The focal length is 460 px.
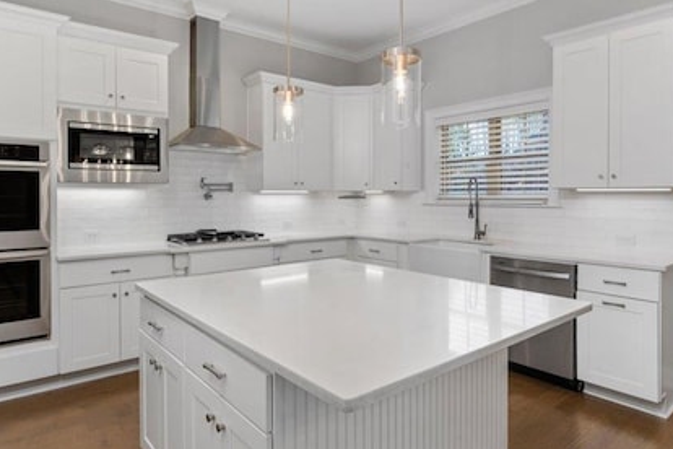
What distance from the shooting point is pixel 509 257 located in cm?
342

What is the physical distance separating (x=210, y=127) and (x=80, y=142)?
1077 mm

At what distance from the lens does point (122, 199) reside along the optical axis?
3.86 meters

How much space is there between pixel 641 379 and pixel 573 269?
73cm

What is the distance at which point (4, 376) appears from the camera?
300 cm

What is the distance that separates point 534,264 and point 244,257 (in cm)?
230

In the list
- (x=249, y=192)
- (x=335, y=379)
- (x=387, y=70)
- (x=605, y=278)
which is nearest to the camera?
(x=335, y=379)

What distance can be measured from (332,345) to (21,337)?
271 cm

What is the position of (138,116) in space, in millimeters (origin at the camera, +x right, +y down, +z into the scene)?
(-1576, -870, 3635)

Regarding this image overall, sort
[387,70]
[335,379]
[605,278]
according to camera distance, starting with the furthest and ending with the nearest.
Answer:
[605,278]
[387,70]
[335,379]

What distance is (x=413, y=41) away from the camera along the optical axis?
15.8 feet

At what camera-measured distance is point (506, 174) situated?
4.13 m

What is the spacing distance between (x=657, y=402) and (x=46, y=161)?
4128mm

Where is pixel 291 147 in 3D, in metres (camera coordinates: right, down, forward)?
(-0.45, -0.79, 4.64)

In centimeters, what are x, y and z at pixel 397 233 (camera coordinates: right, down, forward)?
(66, 8, 506)

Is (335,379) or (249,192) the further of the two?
(249,192)

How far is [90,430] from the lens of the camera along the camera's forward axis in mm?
2717

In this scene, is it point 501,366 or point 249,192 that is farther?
point 249,192

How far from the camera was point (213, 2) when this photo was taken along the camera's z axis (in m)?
4.00

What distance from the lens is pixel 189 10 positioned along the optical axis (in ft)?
13.4

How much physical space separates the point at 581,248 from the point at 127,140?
3599 mm

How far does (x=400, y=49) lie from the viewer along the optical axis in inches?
65.9

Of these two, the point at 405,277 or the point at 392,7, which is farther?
the point at 392,7
